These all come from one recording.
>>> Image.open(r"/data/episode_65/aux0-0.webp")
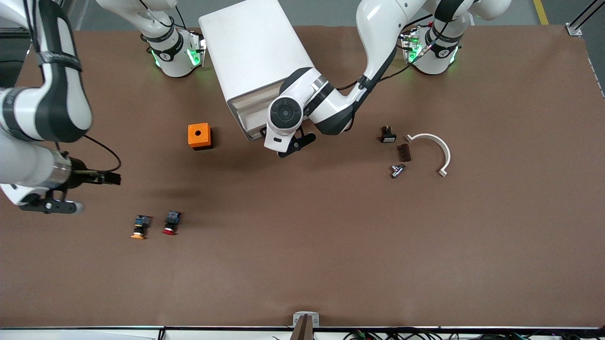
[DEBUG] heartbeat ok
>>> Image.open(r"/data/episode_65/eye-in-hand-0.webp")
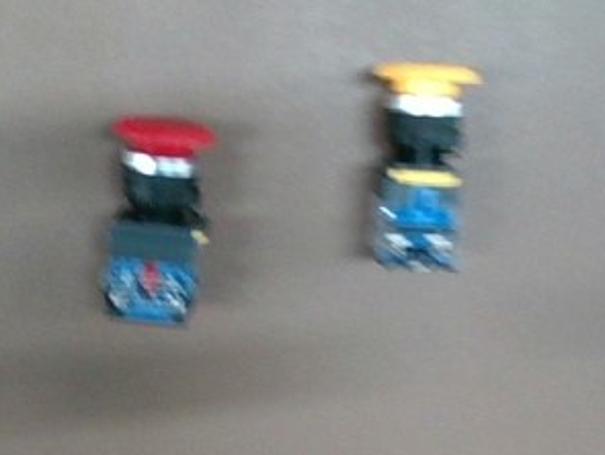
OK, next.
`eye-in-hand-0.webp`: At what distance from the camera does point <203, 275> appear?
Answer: 33.9 centimetres
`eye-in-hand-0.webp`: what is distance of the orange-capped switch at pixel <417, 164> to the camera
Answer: 30.5 centimetres
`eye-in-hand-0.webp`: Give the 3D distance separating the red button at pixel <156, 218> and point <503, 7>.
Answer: 16.1 centimetres
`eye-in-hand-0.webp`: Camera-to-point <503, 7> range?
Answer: 32.4 centimetres
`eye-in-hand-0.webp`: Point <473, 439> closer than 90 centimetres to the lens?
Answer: Yes
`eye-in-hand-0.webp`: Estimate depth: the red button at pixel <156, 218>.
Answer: 31.2 centimetres
